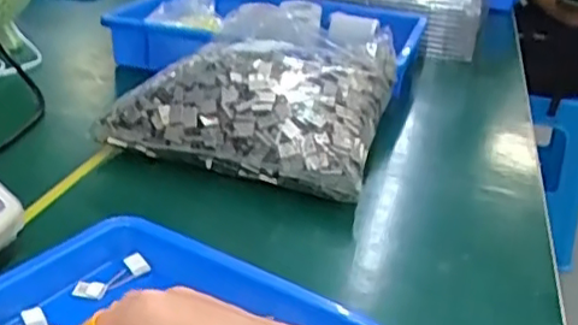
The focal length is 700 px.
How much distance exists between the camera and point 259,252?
23.00 inches

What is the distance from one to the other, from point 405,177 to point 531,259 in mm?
145

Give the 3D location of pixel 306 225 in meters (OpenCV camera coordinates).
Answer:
(0.014, 0.052, 0.569)

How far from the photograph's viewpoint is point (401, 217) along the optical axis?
0.56 meters

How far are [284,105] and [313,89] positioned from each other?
0.111 feet

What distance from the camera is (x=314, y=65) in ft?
2.00

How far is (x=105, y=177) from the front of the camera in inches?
23.76

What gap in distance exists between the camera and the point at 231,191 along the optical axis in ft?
1.92

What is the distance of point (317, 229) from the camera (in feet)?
1.85

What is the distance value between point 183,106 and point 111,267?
0.542 ft

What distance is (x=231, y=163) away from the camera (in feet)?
1.88

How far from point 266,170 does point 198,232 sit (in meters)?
0.09

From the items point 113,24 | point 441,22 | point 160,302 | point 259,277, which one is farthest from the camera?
point 441,22

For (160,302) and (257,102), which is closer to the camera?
(160,302)

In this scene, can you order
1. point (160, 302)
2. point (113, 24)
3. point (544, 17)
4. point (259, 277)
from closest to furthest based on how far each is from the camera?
point (160, 302) → point (259, 277) → point (113, 24) → point (544, 17)

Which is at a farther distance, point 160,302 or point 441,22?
point 441,22

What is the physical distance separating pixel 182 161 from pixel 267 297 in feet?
0.65

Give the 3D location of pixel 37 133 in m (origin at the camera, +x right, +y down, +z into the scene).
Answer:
(-0.320, -0.038, 0.883)

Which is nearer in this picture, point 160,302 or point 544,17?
point 160,302

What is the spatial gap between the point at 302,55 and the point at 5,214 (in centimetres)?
28.9

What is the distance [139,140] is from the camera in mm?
587

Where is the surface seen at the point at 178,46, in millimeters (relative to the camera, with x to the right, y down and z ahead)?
(-117, -123, 736)

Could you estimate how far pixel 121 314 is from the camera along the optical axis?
30.6 cm
